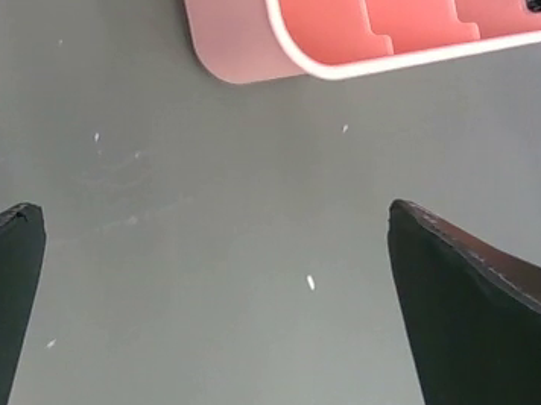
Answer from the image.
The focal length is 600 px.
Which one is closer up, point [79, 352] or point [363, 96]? Point [79, 352] is the nearer one.
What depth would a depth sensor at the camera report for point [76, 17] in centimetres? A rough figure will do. Maybe 26 centimeters.
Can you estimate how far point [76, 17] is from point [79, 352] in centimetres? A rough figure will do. I'd say 15 centimeters.
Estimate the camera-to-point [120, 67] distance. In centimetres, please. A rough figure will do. Its depth is about 27 centimeters.
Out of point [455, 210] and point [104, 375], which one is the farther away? That would be point [455, 210].
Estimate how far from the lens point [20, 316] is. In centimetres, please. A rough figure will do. Somewhere near 13 centimeters.
